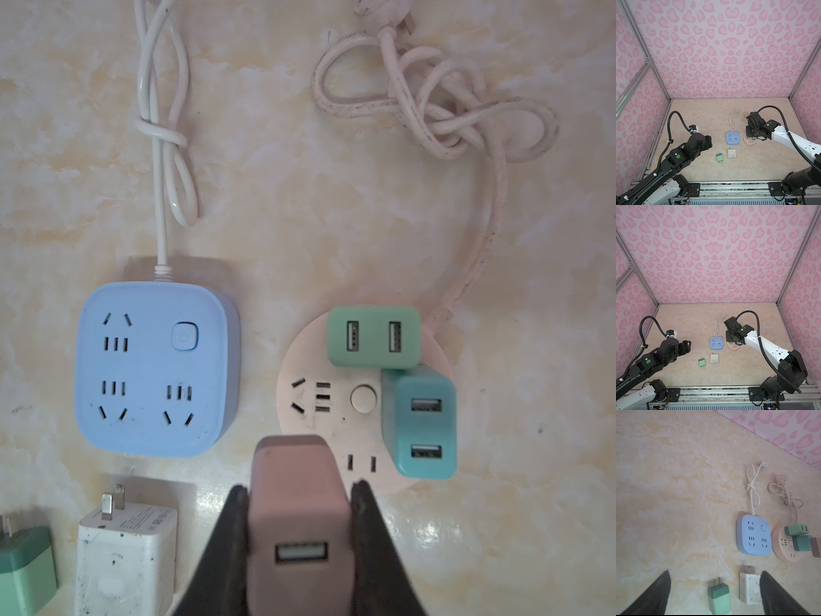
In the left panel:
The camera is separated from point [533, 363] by 215 millimeters.
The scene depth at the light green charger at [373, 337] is 150 millimeters.
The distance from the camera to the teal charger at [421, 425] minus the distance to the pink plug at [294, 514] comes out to 69 millimeters.
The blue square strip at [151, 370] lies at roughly 204 millimeters from the camera.
